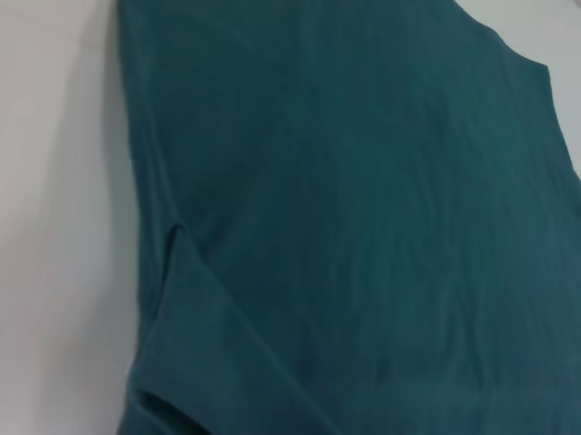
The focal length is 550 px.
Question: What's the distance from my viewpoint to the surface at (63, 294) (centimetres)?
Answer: approx. 22.4 centimetres

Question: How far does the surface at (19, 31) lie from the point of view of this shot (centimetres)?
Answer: approx. 26.6 centimetres

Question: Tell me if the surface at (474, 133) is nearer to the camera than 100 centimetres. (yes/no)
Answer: yes

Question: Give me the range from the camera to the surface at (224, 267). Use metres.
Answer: approx. 0.266 metres

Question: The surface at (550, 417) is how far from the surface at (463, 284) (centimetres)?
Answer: approx. 10.6 centimetres

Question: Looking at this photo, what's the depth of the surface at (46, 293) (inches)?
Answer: approx. 8.7 inches

